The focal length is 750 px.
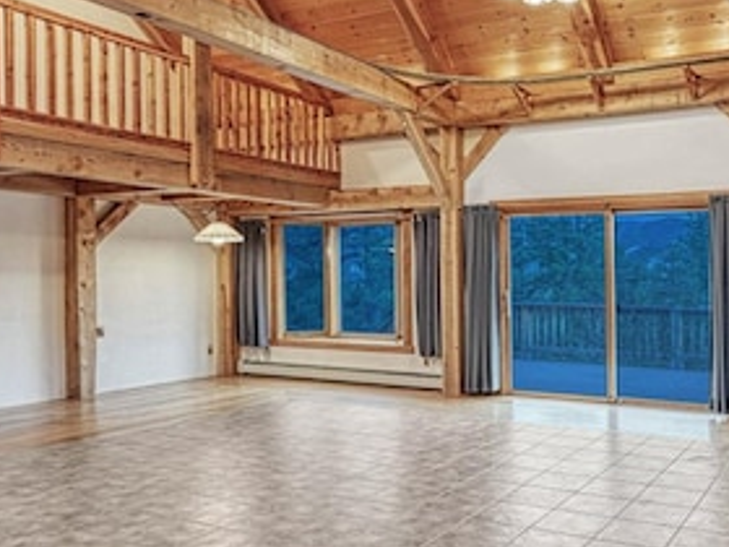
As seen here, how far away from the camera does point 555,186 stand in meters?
8.09

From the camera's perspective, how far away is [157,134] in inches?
306

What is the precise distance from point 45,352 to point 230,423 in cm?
298

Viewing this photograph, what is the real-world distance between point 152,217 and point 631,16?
21.3 ft

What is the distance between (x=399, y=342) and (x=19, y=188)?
4364 millimetres

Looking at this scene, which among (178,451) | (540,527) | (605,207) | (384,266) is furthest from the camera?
(384,266)

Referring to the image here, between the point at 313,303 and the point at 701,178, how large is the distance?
557cm

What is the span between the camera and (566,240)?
12.3 meters

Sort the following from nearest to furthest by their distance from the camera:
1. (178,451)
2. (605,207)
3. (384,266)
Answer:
(178,451)
(605,207)
(384,266)

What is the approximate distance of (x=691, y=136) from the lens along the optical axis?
7197mm

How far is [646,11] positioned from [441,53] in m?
2.22

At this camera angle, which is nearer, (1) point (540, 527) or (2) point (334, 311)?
(1) point (540, 527)

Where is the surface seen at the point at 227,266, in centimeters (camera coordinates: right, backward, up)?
(-182, -1108, 6)

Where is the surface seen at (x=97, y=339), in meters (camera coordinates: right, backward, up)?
(-3.09, -9.69, -0.83)

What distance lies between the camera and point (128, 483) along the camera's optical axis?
531 cm

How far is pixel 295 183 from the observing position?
9106 millimetres

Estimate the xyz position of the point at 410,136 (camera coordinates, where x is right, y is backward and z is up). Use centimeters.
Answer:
(56, -859, 152)

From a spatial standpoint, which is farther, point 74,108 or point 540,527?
point 74,108

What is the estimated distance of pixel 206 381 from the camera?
34.5 ft

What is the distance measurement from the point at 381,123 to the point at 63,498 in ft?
19.1

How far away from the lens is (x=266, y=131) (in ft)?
30.2

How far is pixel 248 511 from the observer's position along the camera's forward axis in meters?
4.51

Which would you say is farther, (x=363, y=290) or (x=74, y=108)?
(x=363, y=290)
